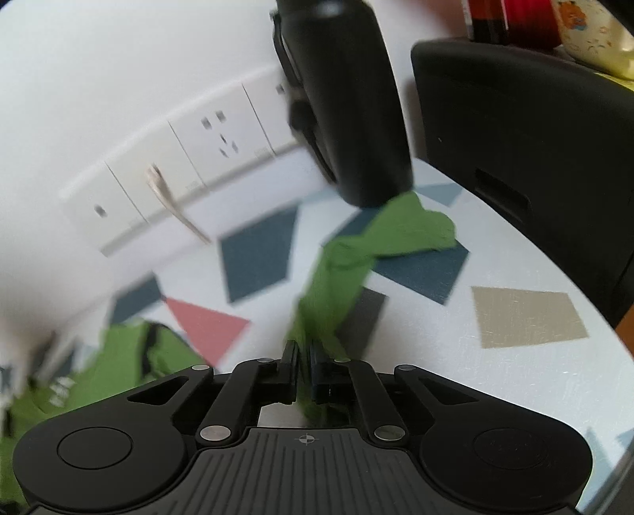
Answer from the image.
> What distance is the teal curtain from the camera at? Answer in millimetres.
No teal curtain in this image.
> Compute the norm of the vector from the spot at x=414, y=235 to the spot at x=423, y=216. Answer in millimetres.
~24 millimetres.
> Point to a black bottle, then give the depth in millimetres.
x=349, y=99, 208 millimetres
